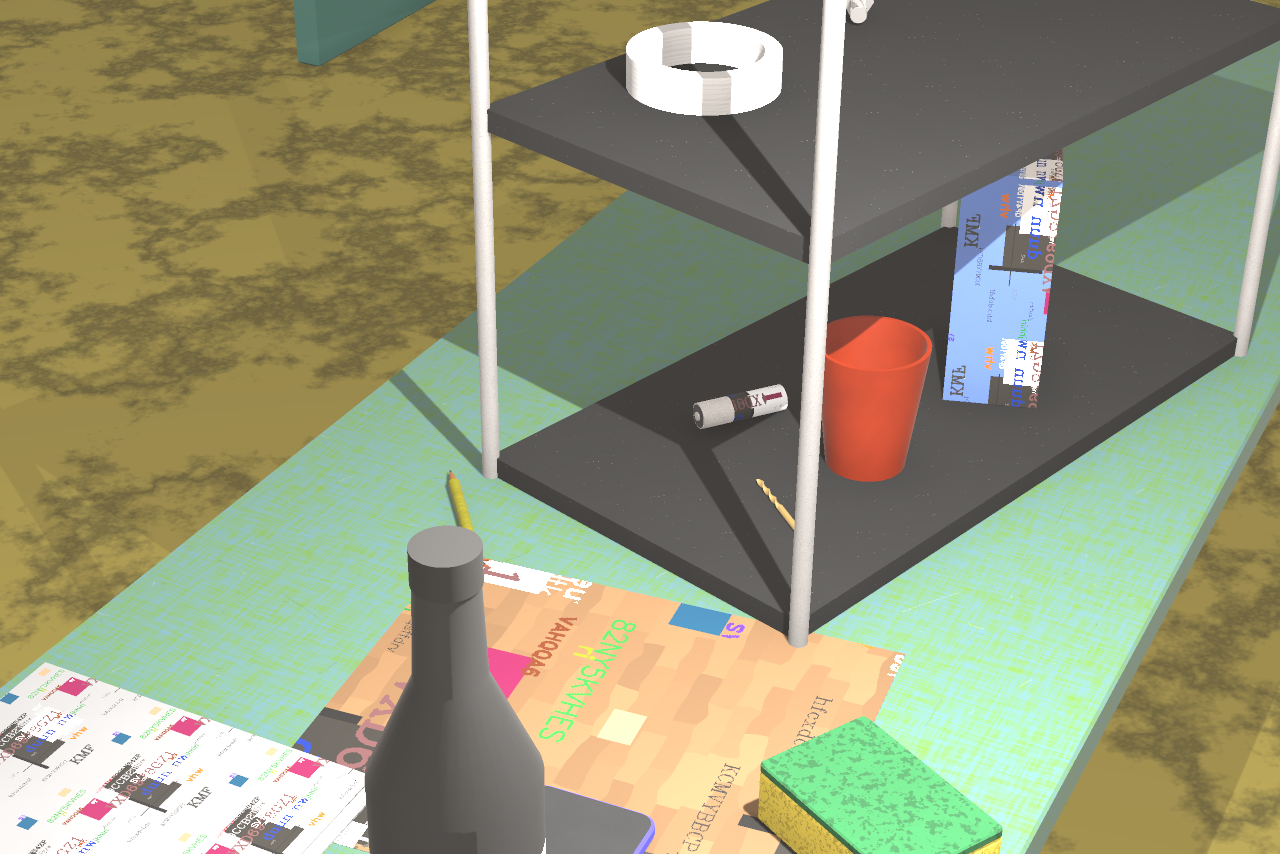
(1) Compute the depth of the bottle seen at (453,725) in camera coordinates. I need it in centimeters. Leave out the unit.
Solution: 88.8
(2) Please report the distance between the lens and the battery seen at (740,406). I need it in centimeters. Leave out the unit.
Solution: 150.5
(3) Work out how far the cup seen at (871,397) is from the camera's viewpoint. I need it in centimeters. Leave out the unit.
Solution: 140.7
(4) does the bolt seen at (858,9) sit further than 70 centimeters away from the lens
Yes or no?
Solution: yes
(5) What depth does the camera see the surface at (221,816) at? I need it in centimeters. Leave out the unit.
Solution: 115.8
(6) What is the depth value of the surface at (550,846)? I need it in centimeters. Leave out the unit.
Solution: 115.0
